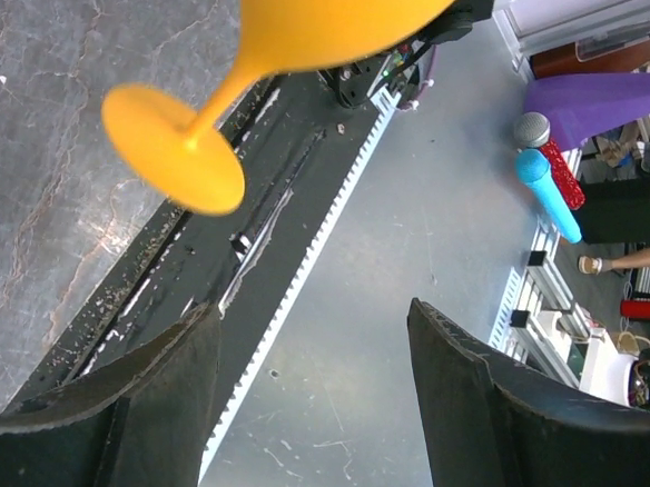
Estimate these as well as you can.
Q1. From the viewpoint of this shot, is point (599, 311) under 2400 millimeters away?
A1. nope

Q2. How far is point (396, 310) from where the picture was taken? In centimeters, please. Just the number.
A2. 54.6

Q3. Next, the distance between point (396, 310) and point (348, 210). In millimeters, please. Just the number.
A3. 133

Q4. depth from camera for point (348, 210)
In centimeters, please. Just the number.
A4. 49.8

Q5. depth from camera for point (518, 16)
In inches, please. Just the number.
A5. 29.6

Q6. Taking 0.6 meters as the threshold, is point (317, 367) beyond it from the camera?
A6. nope

